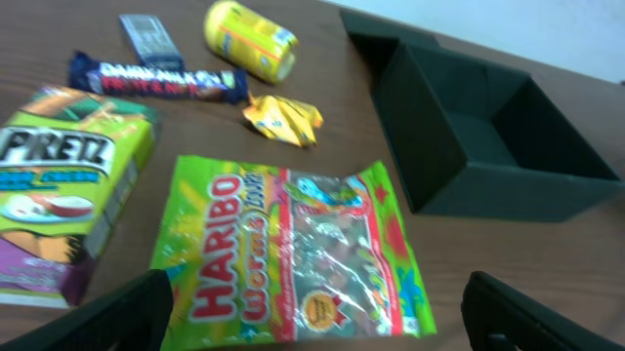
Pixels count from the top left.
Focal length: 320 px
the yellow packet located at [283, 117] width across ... 3.7 cm
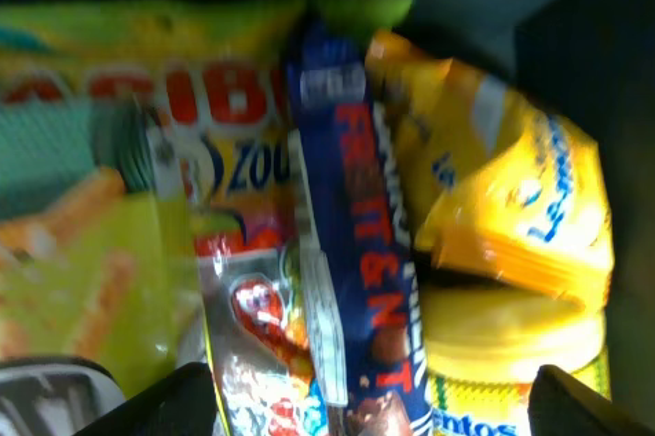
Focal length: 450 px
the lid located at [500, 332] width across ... 2.3 cm
